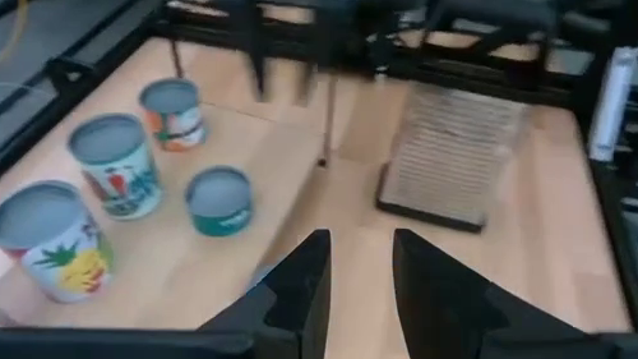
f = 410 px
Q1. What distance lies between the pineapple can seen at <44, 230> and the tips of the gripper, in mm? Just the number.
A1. 291

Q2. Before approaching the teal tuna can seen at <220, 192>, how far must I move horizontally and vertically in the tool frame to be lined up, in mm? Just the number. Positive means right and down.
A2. -110, 98

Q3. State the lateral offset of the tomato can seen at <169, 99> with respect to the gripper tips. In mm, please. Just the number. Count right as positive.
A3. -176

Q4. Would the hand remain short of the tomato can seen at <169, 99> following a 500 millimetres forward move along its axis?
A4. No.

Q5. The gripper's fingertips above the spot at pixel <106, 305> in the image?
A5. Yes.

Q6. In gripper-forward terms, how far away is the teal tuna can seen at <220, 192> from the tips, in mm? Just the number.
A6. 274

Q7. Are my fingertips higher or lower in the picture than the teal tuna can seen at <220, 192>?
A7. Lower.

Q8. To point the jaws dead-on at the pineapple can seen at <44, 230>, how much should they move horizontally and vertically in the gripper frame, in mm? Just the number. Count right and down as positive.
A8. -217, 88

